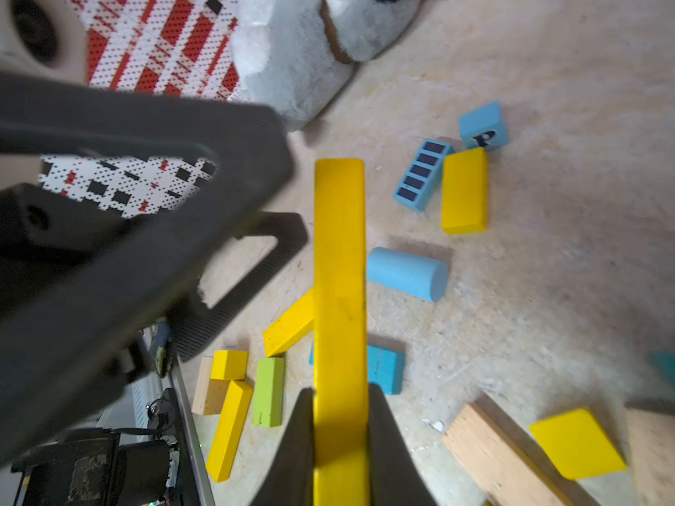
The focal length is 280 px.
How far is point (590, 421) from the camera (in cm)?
13.5
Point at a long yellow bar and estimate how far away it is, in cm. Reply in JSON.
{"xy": [340, 272], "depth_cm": 8.1}
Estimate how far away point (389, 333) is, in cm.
23.9
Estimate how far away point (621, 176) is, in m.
0.172
